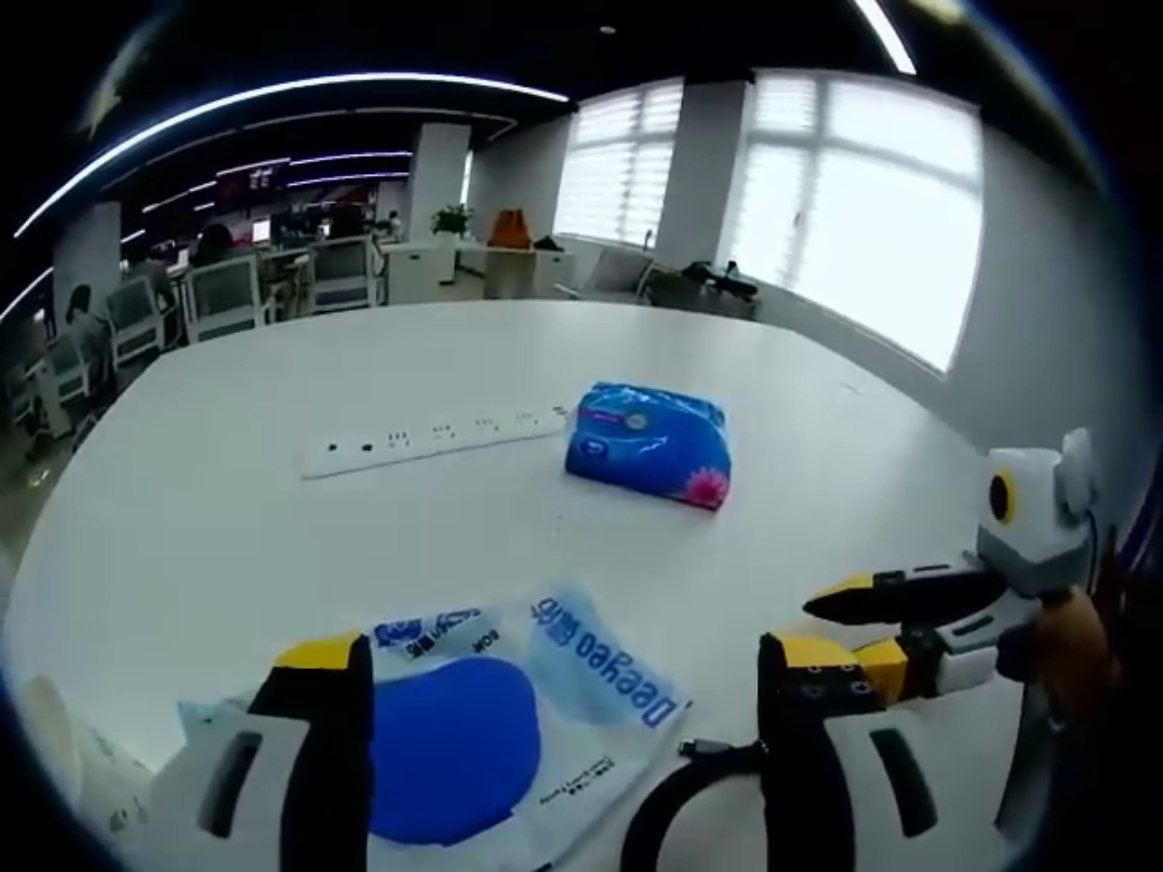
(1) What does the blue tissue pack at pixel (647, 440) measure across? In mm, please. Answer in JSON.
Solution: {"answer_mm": 86}
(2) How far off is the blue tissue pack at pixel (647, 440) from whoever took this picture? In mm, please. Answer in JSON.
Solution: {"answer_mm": 306}
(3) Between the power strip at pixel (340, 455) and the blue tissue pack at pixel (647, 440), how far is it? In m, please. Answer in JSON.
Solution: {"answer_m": 0.261}
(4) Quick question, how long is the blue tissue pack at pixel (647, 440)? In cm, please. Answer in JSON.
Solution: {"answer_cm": 12.9}
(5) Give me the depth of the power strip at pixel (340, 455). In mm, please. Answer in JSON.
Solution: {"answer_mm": 286}
